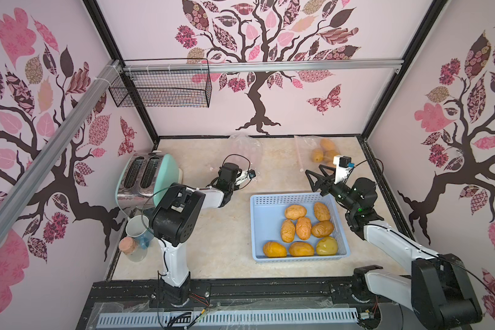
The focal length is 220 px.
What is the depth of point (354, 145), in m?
1.21
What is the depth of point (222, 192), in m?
0.73
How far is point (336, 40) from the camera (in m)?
0.89
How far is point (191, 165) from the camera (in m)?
1.11
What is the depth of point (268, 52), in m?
0.92
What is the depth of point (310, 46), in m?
0.91
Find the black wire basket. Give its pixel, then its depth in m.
(186, 88), 0.803 m
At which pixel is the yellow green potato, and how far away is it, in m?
(327, 244), 0.822 m
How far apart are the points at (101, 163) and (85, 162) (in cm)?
5.1
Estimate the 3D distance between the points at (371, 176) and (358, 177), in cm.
6.7
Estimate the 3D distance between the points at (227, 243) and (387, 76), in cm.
102.9
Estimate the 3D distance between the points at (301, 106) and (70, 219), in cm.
105.0
